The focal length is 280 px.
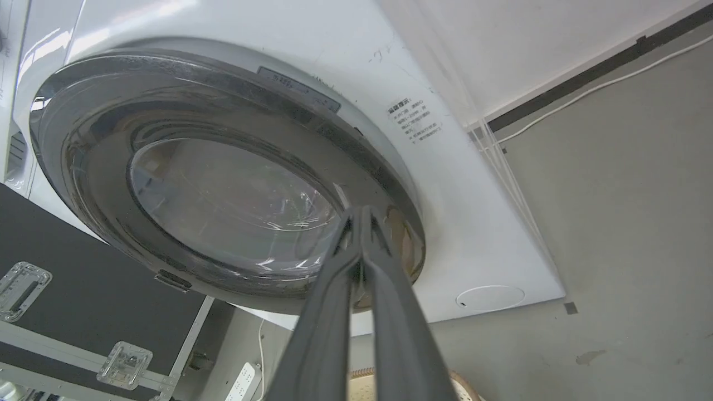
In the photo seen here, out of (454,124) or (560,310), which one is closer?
(454,124)

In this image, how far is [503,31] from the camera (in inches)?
25.35

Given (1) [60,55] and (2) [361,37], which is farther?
(1) [60,55]

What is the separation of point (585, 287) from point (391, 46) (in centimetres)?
53.9

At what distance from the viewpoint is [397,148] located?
0.27 metres

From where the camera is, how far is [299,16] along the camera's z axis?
0.651ft

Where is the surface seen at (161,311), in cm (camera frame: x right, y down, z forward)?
(-71.6, 42.5, 99.3)

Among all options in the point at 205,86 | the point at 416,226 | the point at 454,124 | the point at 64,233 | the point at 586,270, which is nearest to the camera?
the point at 205,86

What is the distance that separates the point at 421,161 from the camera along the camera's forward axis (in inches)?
10.90

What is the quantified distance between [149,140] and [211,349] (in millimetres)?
1211

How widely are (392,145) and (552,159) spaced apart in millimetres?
603

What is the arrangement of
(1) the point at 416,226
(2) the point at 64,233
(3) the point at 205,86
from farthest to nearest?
(2) the point at 64,233 → (1) the point at 416,226 → (3) the point at 205,86

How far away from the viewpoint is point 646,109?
22.66 inches

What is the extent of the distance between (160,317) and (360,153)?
1148 mm

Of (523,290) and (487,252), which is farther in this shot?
(523,290)

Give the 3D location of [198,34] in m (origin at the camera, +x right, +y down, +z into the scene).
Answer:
(-0.127, -0.131, 0.217)

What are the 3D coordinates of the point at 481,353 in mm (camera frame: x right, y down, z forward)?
(242, 300, 513)

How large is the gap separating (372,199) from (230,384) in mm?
1085

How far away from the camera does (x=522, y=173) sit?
0.70 metres

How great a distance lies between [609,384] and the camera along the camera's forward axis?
1.233 feet

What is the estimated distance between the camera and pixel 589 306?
17.67 inches

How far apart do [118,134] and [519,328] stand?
0.66 metres

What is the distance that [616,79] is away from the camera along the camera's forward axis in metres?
0.66
